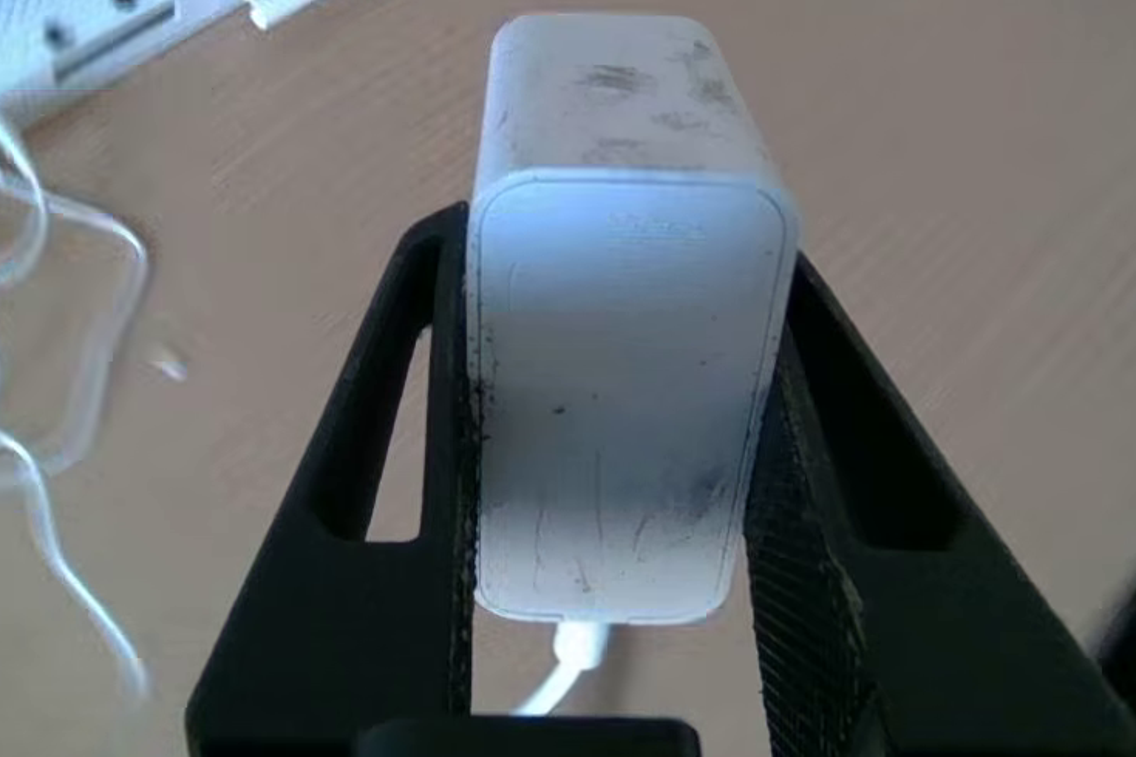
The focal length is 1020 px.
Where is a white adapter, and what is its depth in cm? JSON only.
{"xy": [636, 210], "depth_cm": 9.4}
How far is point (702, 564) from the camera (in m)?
0.120
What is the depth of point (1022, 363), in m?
0.465
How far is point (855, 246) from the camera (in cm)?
47.2
